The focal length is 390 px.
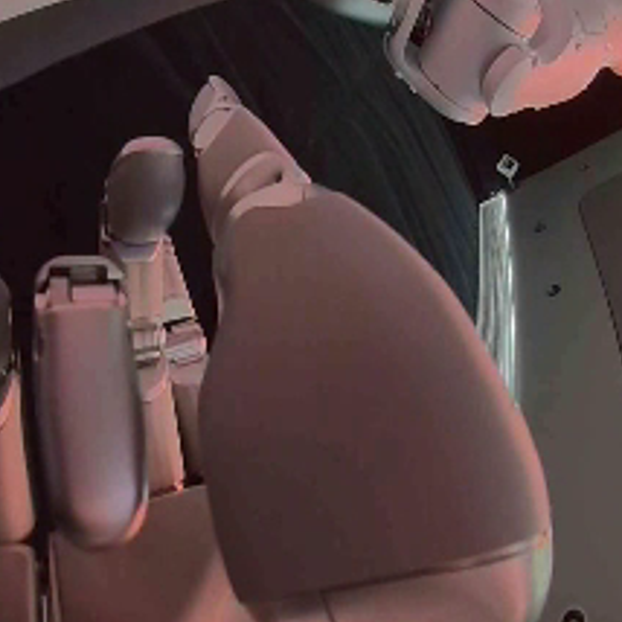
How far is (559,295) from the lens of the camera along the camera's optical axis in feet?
5.88

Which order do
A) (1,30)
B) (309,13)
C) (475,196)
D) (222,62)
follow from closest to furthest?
(1,30) → (222,62) → (309,13) → (475,196)

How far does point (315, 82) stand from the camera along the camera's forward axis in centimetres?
134.2

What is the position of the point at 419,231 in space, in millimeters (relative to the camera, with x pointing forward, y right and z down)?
(1771, 507, -286)

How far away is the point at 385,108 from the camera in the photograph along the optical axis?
6.099 ft

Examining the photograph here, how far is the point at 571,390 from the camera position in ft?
4.72

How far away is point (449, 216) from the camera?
2.19 metres

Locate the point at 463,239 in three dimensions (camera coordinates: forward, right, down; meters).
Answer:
(2.293, 0.932, -0.327)

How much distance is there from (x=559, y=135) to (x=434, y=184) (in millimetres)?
1261

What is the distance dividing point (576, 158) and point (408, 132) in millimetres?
1472

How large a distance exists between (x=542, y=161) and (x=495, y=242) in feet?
2.46

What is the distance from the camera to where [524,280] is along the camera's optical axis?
2.02m

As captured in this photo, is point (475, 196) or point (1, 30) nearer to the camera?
point (1, 30)

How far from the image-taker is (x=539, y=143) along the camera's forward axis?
251.9 cm

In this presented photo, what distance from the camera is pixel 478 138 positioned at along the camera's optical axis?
2568 mm

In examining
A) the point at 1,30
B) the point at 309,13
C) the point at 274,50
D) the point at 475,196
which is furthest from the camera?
the point at 475,196

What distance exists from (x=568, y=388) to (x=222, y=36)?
5.404 feet

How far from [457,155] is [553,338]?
140.1cm

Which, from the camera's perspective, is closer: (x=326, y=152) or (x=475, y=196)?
(x=326, y=152)

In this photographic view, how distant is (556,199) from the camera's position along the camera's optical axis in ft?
7.50

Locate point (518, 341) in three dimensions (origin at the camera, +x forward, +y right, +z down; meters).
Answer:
(1.772, 1.000, 0.135)

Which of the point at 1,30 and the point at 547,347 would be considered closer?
the point at 1,30

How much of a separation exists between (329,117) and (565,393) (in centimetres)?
129.2
